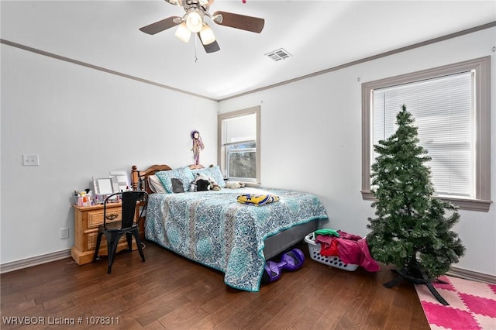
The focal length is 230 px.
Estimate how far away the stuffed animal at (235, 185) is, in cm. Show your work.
Edges: (225, 184), (245, 185)
Actual size ≈ 37.5 cm
Size in the image = √((245 - 225)² + (185 - 184)²) = 20 px
Distance from the camera = focal length × actual size / size in the image = 230 × 37.5 / 20 = 431.2 cm
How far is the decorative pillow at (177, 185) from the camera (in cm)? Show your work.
Edges: (177, 178), (177, 193)
Actual size ≈ 24.2 cm
Size in the image = 193 - 178 = 15 px
Distance from the camera = focal length × actual size / size in the image = 230 × 24.2 / 15 = 371.1 cm
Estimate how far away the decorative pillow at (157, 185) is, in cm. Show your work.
Edges: (149, 175), (161, 193)
Actual size ≈ 34.8 cm
Size in the image = √((161 - 149)² + (193 - 175)²) = 22 px
Distance from the camera = focal length × actual size / size in the image = 230 × 34.8 / 22 = 363.8 cm
